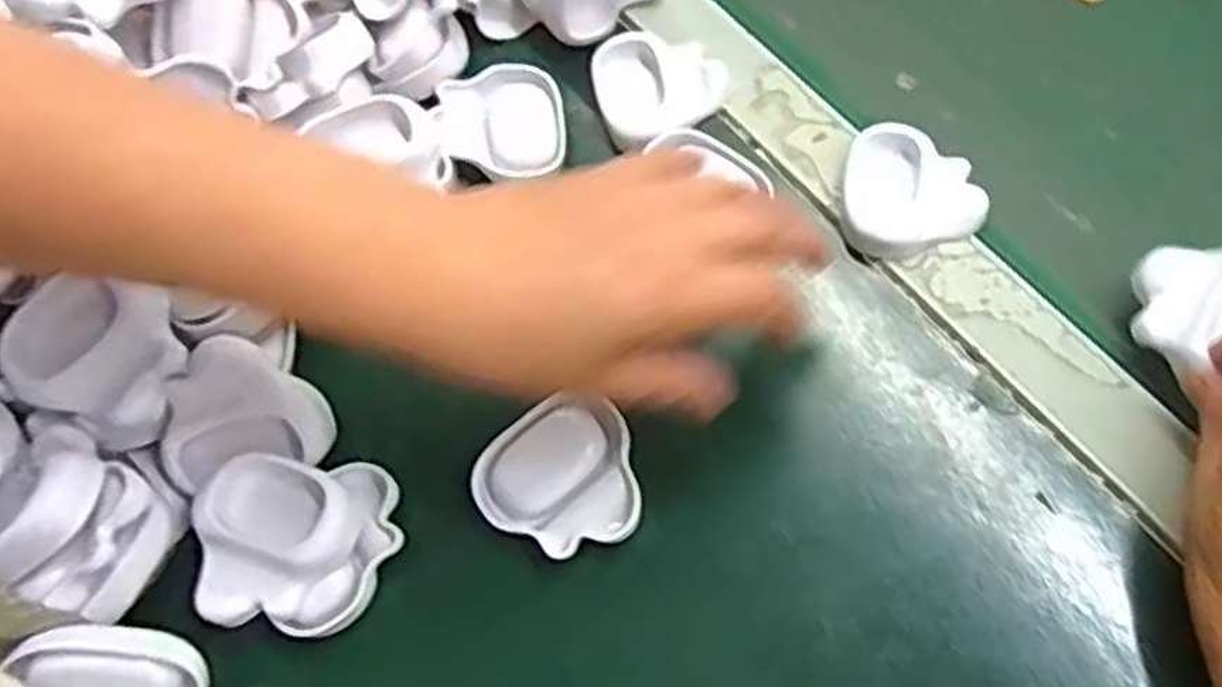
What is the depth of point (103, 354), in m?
0.349
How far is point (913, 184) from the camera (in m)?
0.411
